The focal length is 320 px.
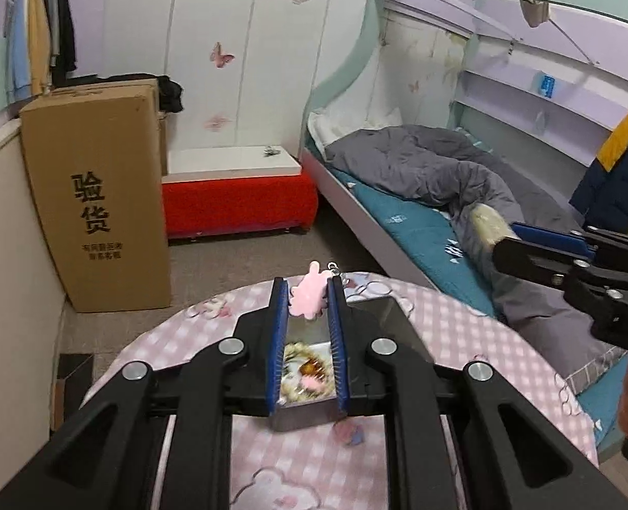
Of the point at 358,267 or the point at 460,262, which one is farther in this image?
the point at 358,267

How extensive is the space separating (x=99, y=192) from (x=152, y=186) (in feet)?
0.578

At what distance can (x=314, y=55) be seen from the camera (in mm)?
1433

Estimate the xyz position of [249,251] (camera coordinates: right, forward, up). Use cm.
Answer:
(-31.8, 154.3, 1.4)

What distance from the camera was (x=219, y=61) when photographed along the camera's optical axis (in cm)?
128.1

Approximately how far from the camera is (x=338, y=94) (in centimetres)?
161.0

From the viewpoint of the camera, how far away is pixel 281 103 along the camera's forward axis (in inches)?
60.84

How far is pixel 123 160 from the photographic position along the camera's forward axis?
773 millimetres

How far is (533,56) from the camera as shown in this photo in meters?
1.314

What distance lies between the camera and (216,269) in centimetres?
140.4

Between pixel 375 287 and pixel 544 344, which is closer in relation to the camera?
pixel 375 287

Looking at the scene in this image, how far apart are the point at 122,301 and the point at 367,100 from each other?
66.21 inches

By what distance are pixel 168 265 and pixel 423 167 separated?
1.127 meters

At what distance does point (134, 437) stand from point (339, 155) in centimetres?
148.2

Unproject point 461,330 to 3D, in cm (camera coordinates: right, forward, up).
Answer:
(19.1, 37.7, -10.4)

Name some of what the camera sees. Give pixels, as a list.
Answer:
- metal clasp (333,268)

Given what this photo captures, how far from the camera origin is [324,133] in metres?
1.552
